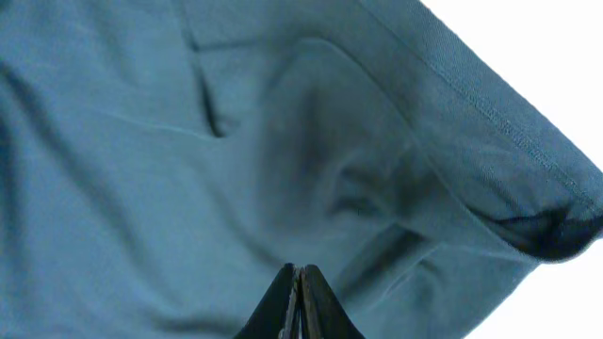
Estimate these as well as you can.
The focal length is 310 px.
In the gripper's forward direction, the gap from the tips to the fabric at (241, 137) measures 9.7 cm.
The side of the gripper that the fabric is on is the left.
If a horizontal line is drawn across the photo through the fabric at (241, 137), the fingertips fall below it.
